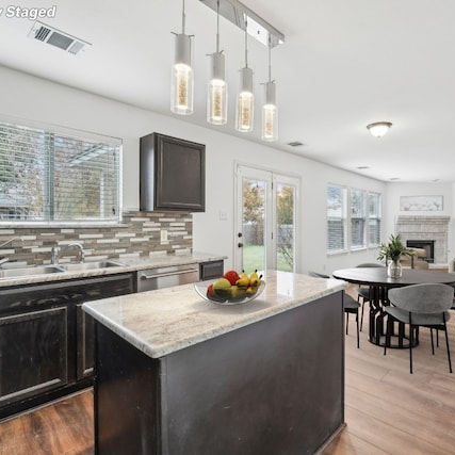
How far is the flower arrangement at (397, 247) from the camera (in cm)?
345.5
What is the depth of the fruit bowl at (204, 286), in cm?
153.7
